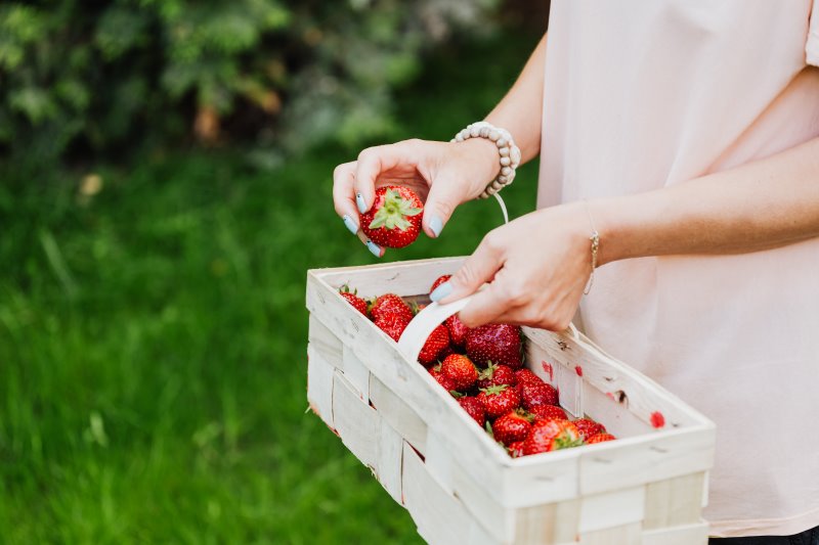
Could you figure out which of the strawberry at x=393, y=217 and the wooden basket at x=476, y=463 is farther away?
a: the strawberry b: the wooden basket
a
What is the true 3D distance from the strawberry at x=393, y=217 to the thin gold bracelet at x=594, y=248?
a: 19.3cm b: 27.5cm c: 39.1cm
a
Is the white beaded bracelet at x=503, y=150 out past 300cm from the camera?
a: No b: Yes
a
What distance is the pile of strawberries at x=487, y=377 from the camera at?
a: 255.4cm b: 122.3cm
b
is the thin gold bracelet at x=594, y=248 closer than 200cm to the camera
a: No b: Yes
b
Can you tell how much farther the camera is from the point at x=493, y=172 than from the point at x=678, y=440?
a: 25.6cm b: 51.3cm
a
